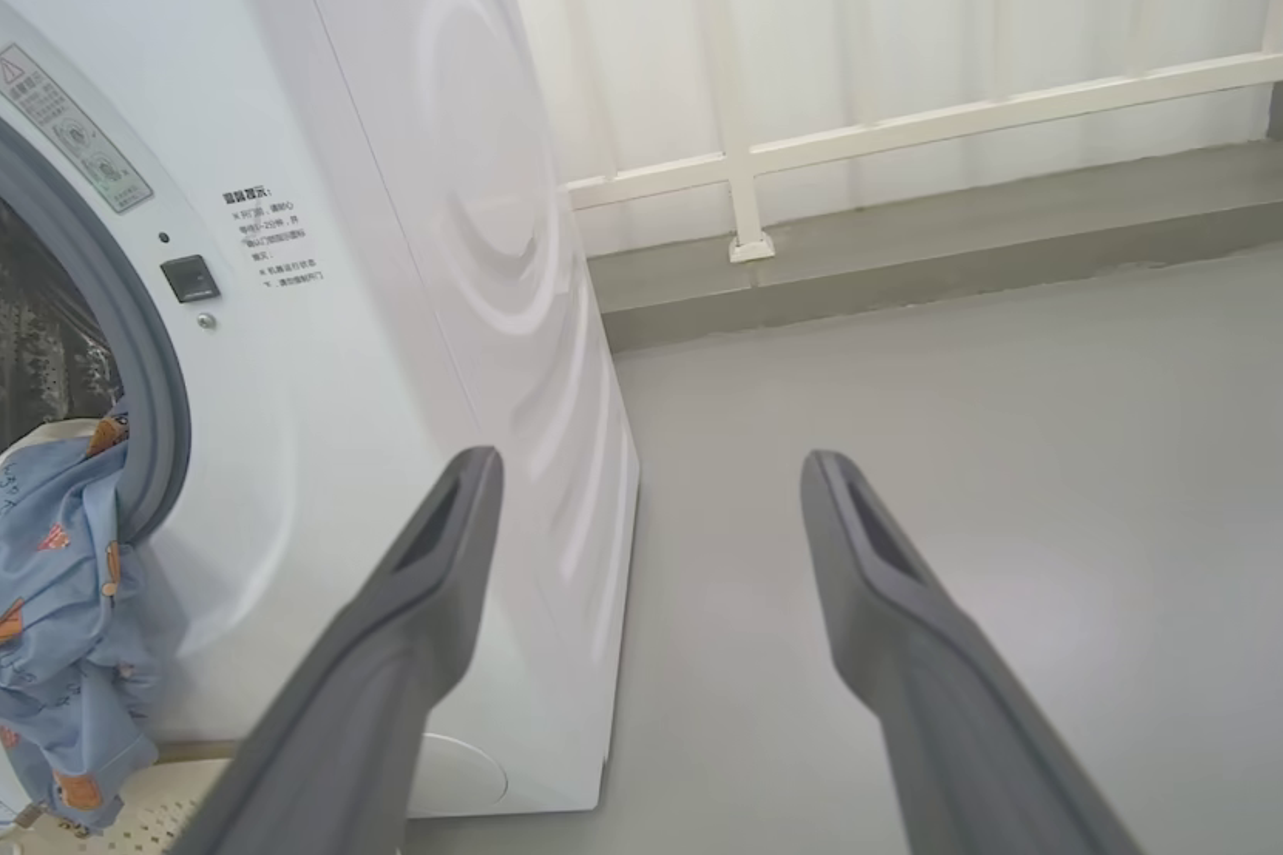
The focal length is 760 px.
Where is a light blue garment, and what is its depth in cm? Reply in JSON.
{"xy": [50, 662], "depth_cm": 43.2}
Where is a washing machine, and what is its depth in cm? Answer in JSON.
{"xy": [98, 150], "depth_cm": 34.1}
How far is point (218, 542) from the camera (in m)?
0.458
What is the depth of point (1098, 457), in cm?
77.4
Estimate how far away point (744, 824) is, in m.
0.546
